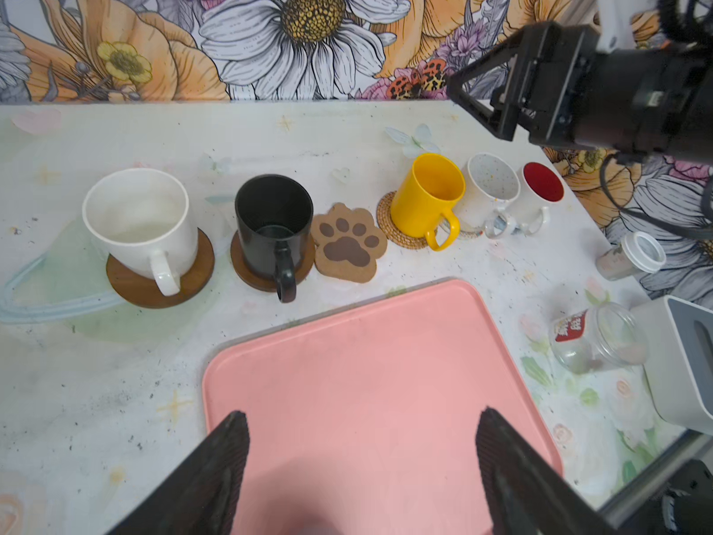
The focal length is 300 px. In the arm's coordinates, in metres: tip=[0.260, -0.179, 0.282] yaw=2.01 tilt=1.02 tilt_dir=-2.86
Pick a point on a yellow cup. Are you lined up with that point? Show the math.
Yellow cup: at (409, 208)
Spot straight below the gripper: (296, 444)
Error right in the picture ≈ 0.125 m
Error up in the picture ≈ 0.273 m
Picture right, in the arm's axes = (cos(yaw), sin(yaw)) = (cos(2.01), sin(2.01)) = (-0.425, 0.905)
Picture up, in the arm's axes = (-sin(yaw), cos(yaw)) = (-0.905, -0.425)
Move = error right · picture right + error up · picture up = 0.125 · (-0.425, 0.905) + 0.273 · (-0.905, -0.425) = (-0.300, -0.003) m
New position = tip + move = (0.260, -0.179) + (-0.300, -0.003) = (-0.040, -0.182) m
Length of the move = √((-0.300)² + (-0.003)²) = 0.300 m
Lined up (within 0.02 m)? 0.300 ≥ 0.02, so no
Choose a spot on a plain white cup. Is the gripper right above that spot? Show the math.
Plain white cup: at (136, 216)
Spot straight below the gripper: (296, 444)
Error right in the picture ≈ -0.195 m
Error up in the picture ≈ 0.198 m
Picture right, in the arm's axes = (cos(yaw), sin(yaw)) = (cos(2.01), sin(2.01)) = (-0.425, 0.905)
Picture up, in the arm's axes = (-sin(yaw), cos(yaw)) = (-0.905, -0.425)
Move = error right · picture right + error up · picture up = -0.195 · (-0.425, 0.905) + 0.198 · (-0.905, -0.425) = (-0.096, -0.261) m
New position = tip + move = (0.260, -0.179) + (-0.096, -0.261) = (0.164, -0.440) m
Length of the move = √((-0.096)² + (-0.261)²) = 0.278 m
Lined up (within 0.02 m)? 0.278 ≥ 0.02, so no
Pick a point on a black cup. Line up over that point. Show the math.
Black cup: at (272, 201)
Spot straight below the gripper: (296, 444)
Error right in the picture ≈ -0.060 m
Error up in the picture ≈ 0.241 m
Picture right, in the arm's axes = (cos(yaw), sin(yaw)) = (cos(2.01), sin(2.01)) = (-0.425, 0.905)
Picture up, in the arm's axes = (-sin(yaw), cos(yaw)) = (-0.905, -0.425)
Move = error right · picture right + error up · picture up = -0.060 · (-0.425, 0.905) + 0.241 · (-0.905, -0.425) = (-0.193, -0.157) m
New position = tip + move = (0.260, -0.179) + (-0.193, -0.157) = (0.067, -0.336) m
Length of the move = √((-0.193)² + (-0.157)²) = 0.249 m
Already lined up (within 0.02 m)? 0.249 ≥ 0.02, so no
